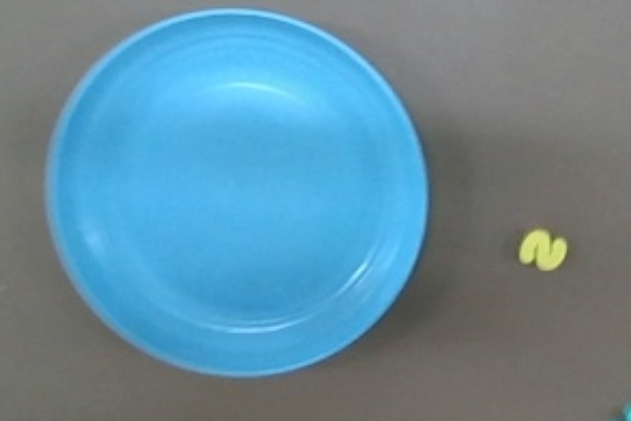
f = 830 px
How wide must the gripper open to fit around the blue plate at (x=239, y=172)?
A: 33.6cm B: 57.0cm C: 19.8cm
C: 19.8cm
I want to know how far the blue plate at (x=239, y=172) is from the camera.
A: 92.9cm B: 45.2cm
B: 45.2cm
